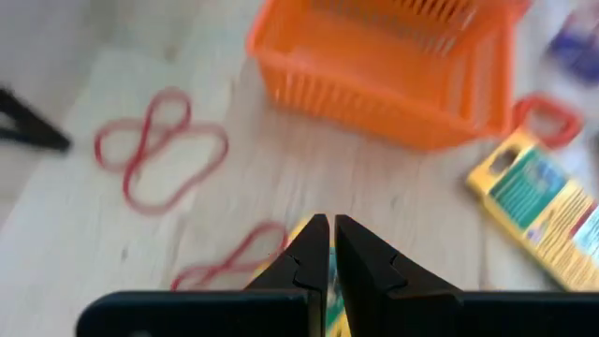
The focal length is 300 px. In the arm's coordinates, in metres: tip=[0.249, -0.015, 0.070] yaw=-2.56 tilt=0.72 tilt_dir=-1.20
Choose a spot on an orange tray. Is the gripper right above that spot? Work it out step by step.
Orange tray: pixel (391, 66)
Going straight down, the gripper lands at: (295, 248)
Error right in the picture ≈ 0.074 m
Error up in the picture ≈ 0.137 m
Picture right, in the arm's axes = (cos(yaw), sin(yaw)) = (cos(-2.56), sin(-2.56)) = (-0.836, -0.549)
Picture up, in the arm's axes = (-sin(yaw), cos(yaw)) = (0.549, -0.836)
Move = error right × picture right + error up × picture up = 0.074 × (-0.836, -0.549) + 0.137 × (0.549, -0.836) = (0.013, -0.155) m
Target = tip + move = (0.249, -0.015) + (0.013, -0.155) = (0.262, -0.170) m
Distance to move = √(0.013² + (-0.155)²) = 0.156 m
Lined up (within 0.02 m)? 0.156 ≥ 0.02, so no
